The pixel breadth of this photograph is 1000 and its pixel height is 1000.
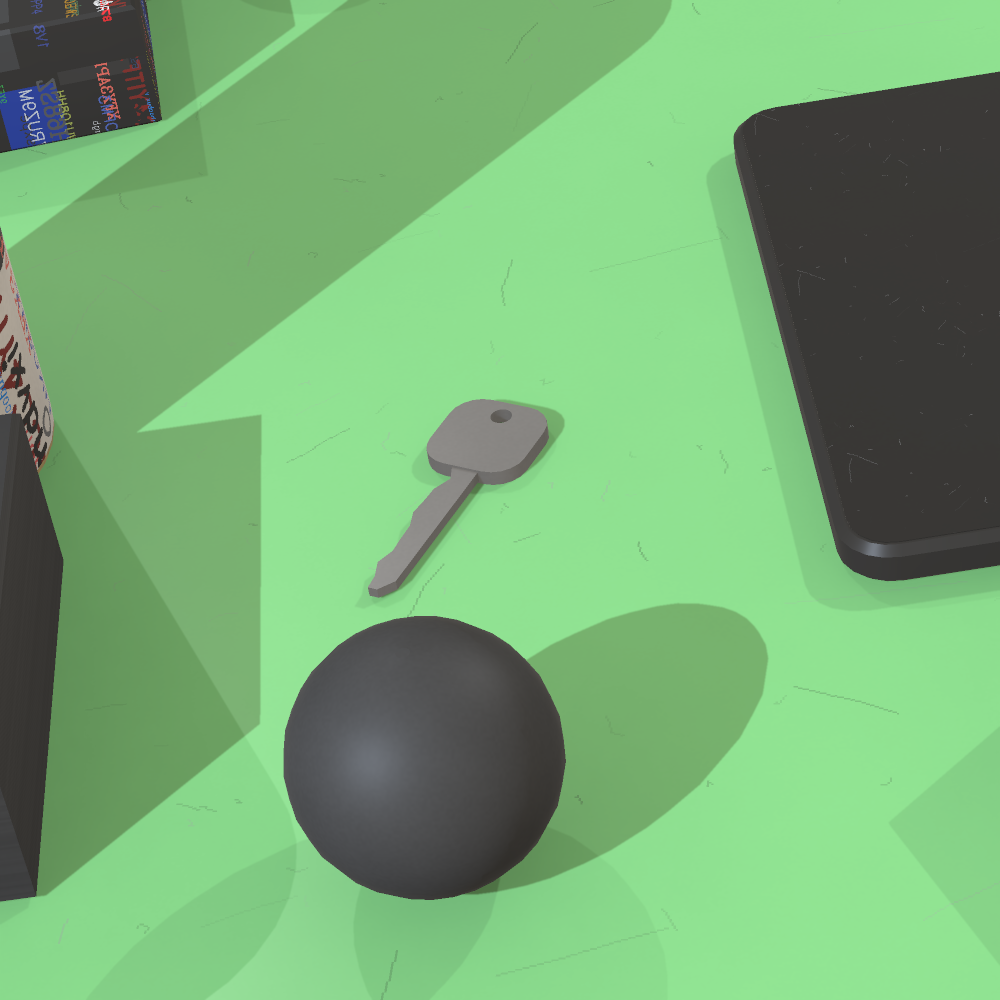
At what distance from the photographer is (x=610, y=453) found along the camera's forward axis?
55.6 centimetres

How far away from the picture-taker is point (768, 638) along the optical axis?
51.2cm

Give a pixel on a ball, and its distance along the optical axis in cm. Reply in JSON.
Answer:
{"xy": [424, 757], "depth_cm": 44.8}

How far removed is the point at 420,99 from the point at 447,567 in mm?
155

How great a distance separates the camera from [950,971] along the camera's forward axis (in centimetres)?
45.1

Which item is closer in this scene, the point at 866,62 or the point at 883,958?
the point at 883,958

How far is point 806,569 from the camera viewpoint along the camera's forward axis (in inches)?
20.64

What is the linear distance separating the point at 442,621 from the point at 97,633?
9.4cm

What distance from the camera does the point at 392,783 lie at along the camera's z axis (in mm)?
449

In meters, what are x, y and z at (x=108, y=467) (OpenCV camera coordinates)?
(-0.072, -0.006, 0.573)

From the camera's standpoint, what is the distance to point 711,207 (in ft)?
2.009

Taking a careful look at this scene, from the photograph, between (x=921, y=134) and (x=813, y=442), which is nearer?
(x=813, y=442)

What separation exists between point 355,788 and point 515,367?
14.7 centimetres

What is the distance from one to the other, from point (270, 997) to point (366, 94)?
0.838ft

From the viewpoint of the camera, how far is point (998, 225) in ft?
1.903

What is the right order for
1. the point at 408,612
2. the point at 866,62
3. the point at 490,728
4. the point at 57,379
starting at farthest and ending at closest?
the point at 866,62
the point at 57,379
the point at 408,612
the point at 490,728

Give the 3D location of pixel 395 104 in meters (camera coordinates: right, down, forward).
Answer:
(-0.022, -0.084, 0.658)

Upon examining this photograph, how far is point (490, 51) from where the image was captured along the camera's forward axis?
67.0cm
